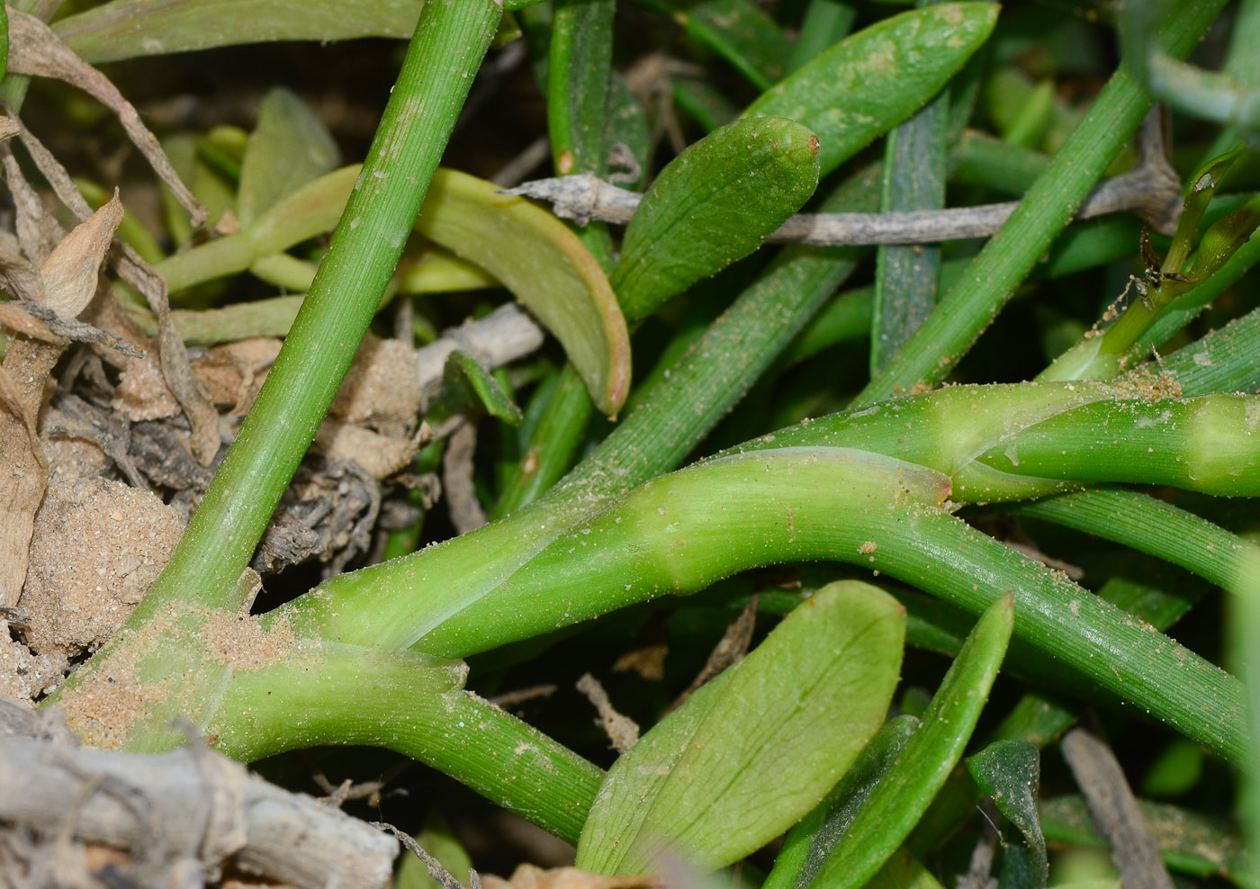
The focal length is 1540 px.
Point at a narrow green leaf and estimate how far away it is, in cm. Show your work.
Location: (909, 259)
Opposite edges: (876, 371), (934, 98)
Span in the image = sqrt((934 - 876)**2 + (371 - 98)**2) = 279 px
Actual span ~ 3.4 cm
Depth = focal length * actual span / span in the image = 1540 * 3.4 / 279 = 18.8 cm
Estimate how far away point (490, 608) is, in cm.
15.5
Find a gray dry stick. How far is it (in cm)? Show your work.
Location: (891, 229)
Opposite edges: (513, 194), (1178, 204)
Span in the image = sqrt((1178 - 513)**2 + (204 - 194)**2) = 665 px
Actual span ~ 8.0 cm
Depth = focal length * actual span / span in the image = 1540 * 8.0 / 665 = 18.5 cm
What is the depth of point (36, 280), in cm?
15.6
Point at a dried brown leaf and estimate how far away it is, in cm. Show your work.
Location: (79, 261)
Opposite edges: (53, 309), (117, 191)
Span in the image = sqrt((117 - 53)**2 + (309 - 191)**2) = 134 px
Actual span ~ 1.4 cm
Depth = focal length * actual span / span in the image = 1540 * 1.4 / 134 = 16.1 cm
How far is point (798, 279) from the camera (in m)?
0.19
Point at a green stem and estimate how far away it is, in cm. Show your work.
Location: (838, 530)
Opposite edges: (416, 593), (1235, 681)
Span in the image = sqrt((1235 - 416)**2 + (681 - 593)**2) = 824 px
Actual span ~ 8.3 cm
Depth = focal length * actual span / span in the image = 1540 * 8.3 / 824 = 15.5 cm
